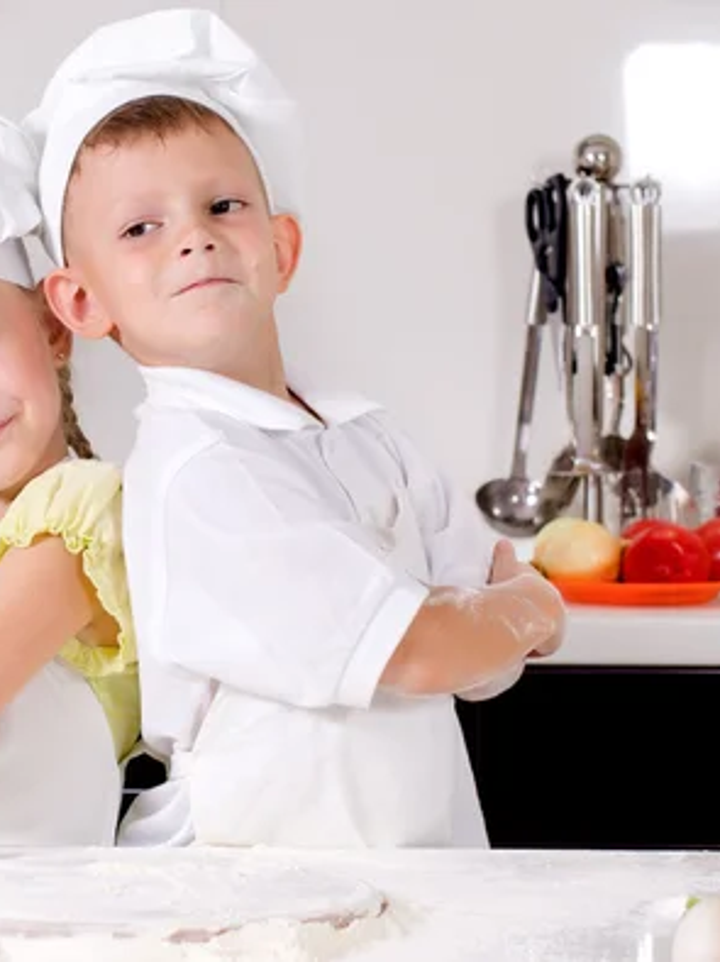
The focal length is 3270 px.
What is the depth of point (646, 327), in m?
3.261
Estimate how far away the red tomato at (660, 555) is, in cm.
297.3
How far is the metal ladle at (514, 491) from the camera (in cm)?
333.6
